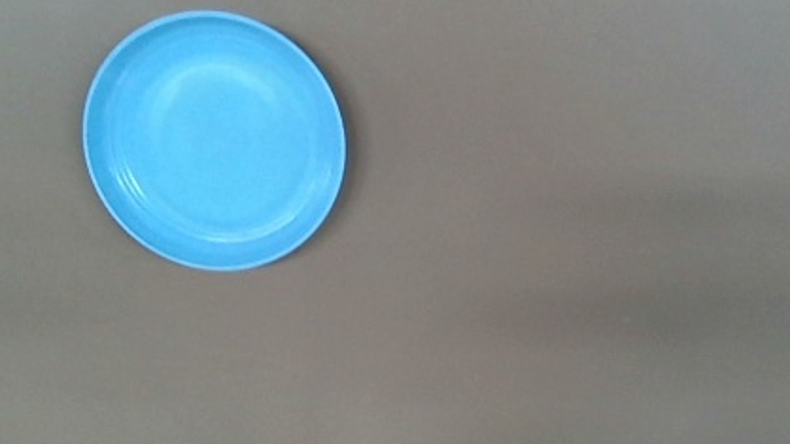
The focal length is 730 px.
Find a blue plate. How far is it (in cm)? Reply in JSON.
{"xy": [214, 146], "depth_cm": 57.3}
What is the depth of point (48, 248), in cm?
60.1
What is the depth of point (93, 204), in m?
0.591
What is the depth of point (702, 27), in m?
0.563
